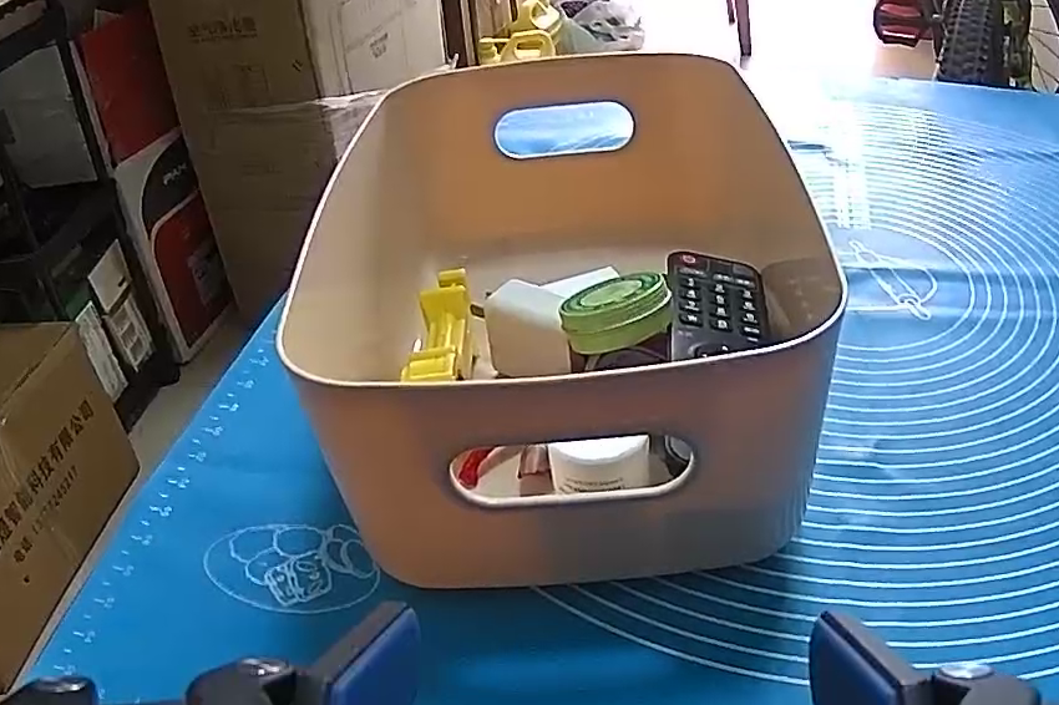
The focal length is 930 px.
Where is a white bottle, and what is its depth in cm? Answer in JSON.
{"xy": [607, 465], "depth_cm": 35.5}
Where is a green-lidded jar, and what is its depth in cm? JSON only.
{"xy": [616, 315], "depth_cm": 38.9}
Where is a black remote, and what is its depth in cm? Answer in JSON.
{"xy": [719, 307], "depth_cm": 43.2}
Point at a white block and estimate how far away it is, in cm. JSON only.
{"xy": [532, 319], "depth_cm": 43.4}
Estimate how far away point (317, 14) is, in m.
1.012
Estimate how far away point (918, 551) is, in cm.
36.7
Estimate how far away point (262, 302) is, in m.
1.315
